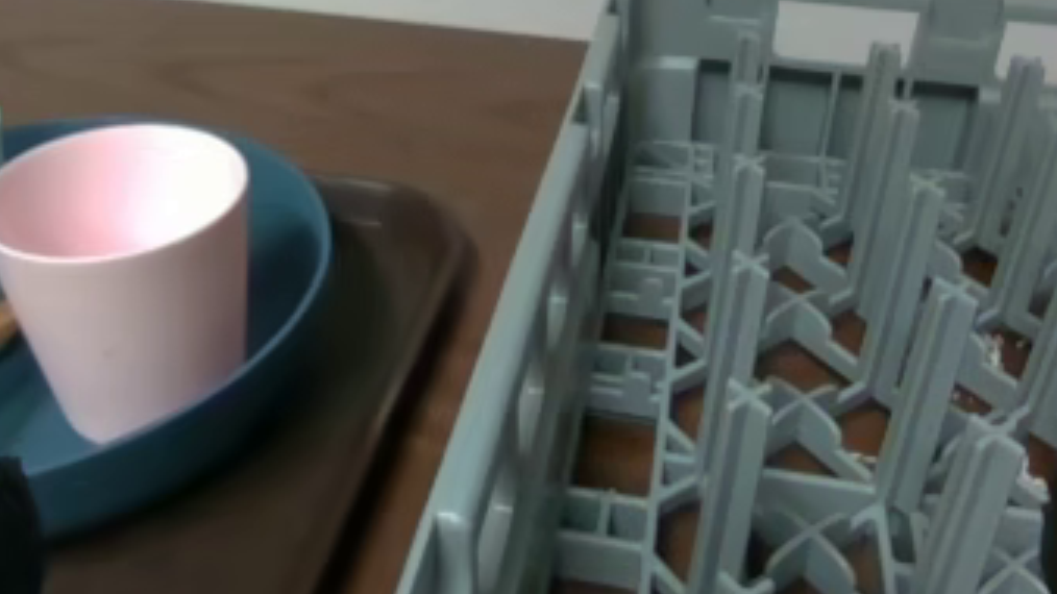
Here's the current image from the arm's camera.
1. The pale-pink cup width? A rough figure will do.
0.07 m
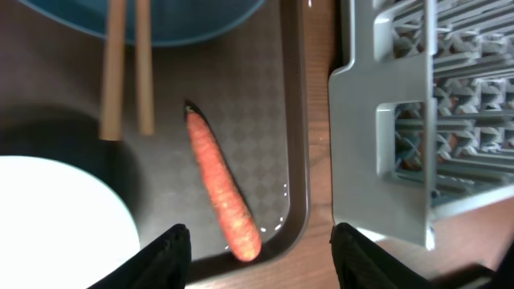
2. The orange carrot width? A rough figure will do.
0.02 m
